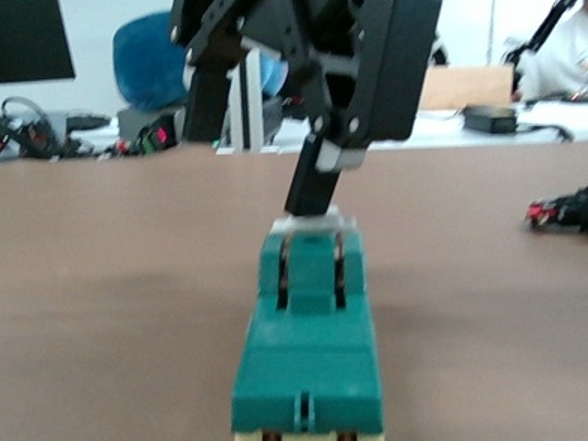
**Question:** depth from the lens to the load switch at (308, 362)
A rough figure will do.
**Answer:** ~18 centimetres

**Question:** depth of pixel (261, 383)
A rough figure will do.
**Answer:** ~17 centimetres

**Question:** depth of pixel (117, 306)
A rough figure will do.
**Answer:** ~30 centimetres

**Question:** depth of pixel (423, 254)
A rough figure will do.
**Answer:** ~36 centimetres

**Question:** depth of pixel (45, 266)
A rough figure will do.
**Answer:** ~36 centimetres

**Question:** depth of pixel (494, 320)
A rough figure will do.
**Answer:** ~27 centimetres

